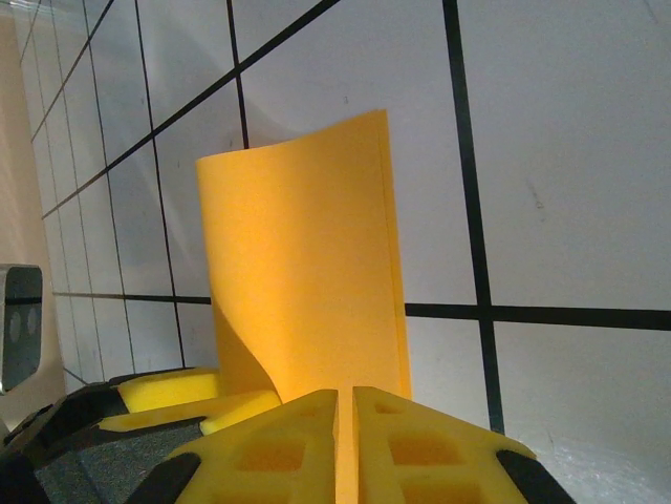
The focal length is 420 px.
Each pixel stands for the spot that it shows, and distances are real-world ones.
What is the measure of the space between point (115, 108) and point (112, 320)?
0.18m

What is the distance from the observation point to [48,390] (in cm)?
57.9

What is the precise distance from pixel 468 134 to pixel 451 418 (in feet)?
0.22

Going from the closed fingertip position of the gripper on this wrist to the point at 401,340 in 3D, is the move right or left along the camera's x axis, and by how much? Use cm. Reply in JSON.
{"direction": "right", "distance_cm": 1.8}

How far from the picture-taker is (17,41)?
529mm

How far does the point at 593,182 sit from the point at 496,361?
0.160 ft

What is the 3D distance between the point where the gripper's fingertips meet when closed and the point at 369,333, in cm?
4.6

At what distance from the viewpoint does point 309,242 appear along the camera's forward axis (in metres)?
0.15

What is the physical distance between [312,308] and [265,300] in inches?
1.06

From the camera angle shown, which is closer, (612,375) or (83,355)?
(612,375)

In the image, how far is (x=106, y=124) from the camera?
0.31 metres

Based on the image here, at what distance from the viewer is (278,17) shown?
0.500 ft

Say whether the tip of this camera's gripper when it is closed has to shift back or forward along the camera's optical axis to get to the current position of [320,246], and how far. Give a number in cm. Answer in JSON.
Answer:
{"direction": "forward", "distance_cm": 5.7}

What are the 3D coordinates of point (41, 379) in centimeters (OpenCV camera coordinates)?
(-41.2, 17.2, 57.4)

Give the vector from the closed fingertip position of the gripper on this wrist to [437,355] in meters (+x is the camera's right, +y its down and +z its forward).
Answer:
(0.027, -0.006, 0.026)

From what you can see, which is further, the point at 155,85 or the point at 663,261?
the point at 155,85

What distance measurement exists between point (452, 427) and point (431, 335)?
0.166 ft

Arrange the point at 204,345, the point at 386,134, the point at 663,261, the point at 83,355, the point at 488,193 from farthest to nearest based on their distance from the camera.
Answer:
the point at 83,355 → the point at 204,345 → the point at 386,134 → the point at 488,193 → the point at 663,261

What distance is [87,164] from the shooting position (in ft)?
1.18

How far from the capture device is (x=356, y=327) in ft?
0.46

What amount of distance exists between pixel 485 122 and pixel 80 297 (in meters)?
0.46

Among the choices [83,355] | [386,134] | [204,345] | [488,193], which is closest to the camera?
[488,193]

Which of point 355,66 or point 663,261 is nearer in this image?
point 663,261

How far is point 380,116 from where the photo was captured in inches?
4.87

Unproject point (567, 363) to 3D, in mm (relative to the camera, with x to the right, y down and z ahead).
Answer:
(53, 24, 93)

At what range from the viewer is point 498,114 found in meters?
0.10

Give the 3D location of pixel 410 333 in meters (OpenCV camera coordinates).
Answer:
(0.023, 0.023, 0.125)
